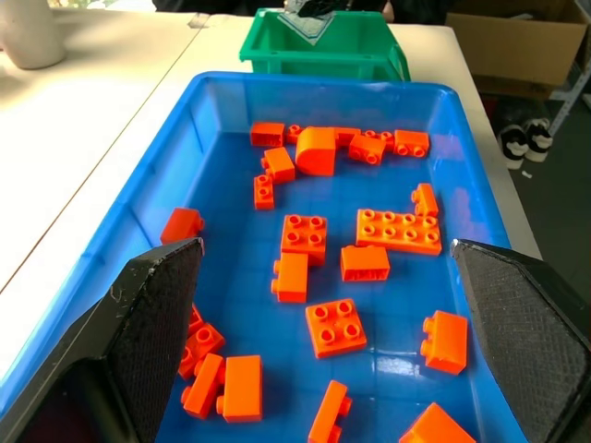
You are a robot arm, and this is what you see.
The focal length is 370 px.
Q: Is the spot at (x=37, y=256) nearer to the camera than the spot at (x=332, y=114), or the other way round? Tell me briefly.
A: the spot at (x=37, y=256)
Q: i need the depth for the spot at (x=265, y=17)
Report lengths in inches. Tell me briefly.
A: Around 15.4 in.
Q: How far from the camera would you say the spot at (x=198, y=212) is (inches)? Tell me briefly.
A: 10.3 in from the camera.
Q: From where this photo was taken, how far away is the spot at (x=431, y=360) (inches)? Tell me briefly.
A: Depth: 7.8 in.
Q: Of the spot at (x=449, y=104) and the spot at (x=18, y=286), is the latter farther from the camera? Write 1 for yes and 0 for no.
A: 0
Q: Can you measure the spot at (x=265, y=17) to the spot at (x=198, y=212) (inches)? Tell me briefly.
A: Close to 10.0 in.
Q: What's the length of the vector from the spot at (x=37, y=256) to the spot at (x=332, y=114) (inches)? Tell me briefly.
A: 10.4 in
